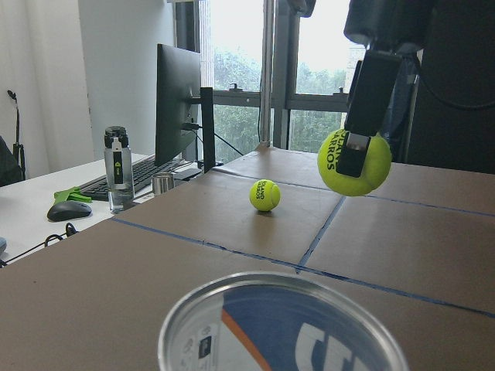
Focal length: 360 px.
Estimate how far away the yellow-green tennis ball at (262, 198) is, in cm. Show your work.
True size ≈ 7.0 cm
Edge pixels: (257, 209), (271, 181)
Size in the image = √((271 - 257)² + (209 - 181)²) = 31 px
Depth = focal length · true size / size in the image = 360 · 7.0 / 31 = 81.3 cm
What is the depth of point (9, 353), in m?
0.381
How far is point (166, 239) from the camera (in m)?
0.647
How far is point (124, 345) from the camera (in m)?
0.398
